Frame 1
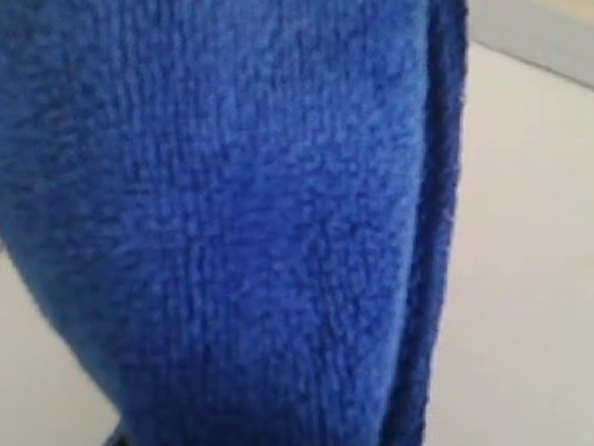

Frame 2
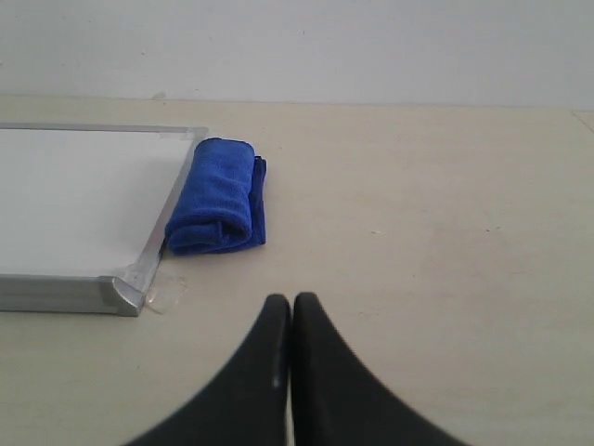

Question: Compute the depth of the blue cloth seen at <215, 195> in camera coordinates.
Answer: 405 mm

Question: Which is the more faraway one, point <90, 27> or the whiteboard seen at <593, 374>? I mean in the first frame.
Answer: the whiteboard seen at <593, 374>

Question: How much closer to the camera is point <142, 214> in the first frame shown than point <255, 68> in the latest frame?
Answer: 558 mm

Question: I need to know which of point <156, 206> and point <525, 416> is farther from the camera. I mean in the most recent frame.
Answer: point <156, 206>

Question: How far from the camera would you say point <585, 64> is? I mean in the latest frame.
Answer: 610 mm

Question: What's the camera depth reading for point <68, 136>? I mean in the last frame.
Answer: 568 mm

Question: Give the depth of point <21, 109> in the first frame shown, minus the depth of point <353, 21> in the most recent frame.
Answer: -516 mm

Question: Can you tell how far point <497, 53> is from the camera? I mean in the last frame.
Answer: 606 mm

